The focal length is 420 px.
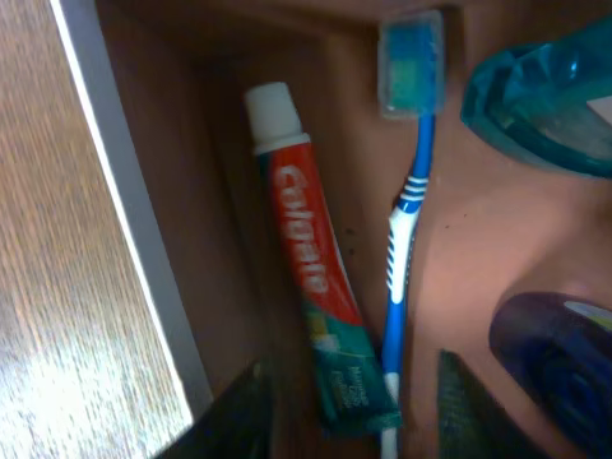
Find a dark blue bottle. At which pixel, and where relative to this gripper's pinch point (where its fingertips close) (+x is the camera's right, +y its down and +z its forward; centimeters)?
[597, 370], offset (8.4, 1.0, 2.7)

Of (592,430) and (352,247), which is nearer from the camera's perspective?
(592,430)

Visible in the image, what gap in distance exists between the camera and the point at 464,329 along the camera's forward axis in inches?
7.13

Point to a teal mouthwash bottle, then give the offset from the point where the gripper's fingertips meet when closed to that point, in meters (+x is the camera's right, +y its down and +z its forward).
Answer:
(597, 103), offset (0.063, -0.065, -0.001)

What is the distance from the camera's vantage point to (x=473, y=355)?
0.601ft

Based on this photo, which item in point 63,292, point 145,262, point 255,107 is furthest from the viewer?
point 63,292

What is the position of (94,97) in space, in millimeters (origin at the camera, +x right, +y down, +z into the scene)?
(-38, -24, 77)

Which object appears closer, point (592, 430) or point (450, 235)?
point (592, 430)

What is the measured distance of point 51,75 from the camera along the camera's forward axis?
165 millimetres

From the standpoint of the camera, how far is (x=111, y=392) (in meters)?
0.188

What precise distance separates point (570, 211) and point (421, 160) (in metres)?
0.072

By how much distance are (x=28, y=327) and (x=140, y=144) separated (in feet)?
0.458

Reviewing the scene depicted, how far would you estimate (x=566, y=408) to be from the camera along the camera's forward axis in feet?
0.424

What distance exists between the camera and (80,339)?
0.184 meters

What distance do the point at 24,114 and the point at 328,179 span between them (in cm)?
12.0

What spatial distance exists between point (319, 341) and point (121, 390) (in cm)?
9.3

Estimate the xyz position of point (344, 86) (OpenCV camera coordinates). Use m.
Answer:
(0.016, -0.057, 0.164)

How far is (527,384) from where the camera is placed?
155 mm

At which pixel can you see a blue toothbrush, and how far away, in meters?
[406, 218], 0.167 meters

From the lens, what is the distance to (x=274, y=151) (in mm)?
157
